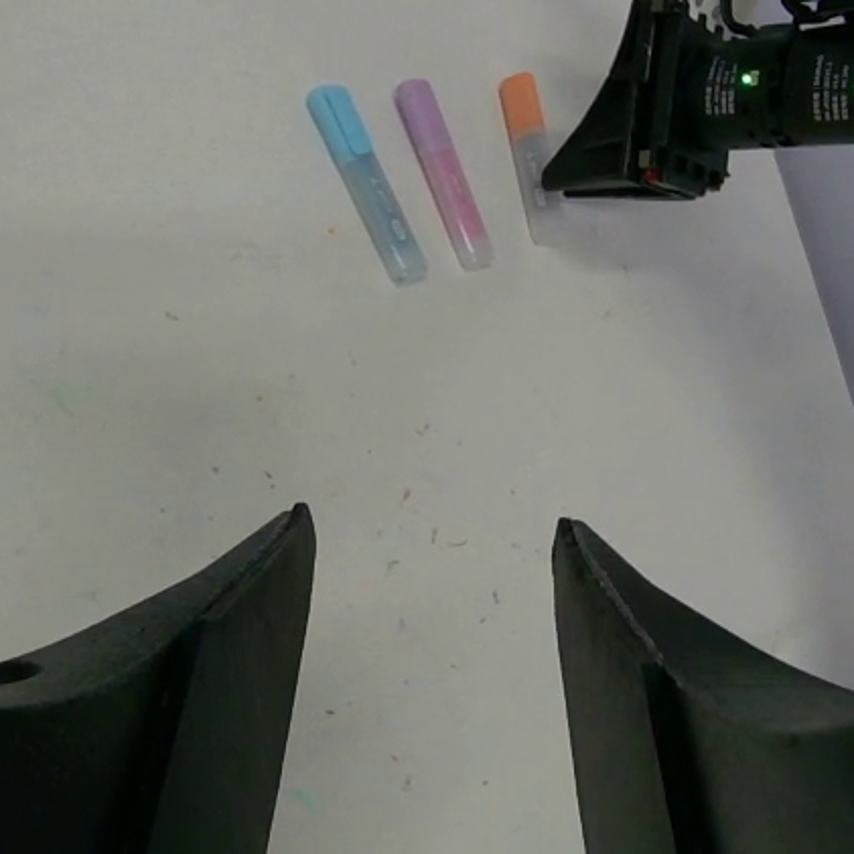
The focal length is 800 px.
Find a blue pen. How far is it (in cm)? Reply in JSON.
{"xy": [368, 185], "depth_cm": 44.4}
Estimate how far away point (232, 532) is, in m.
0.368
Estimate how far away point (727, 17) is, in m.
0.432
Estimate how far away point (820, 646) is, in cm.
62.3
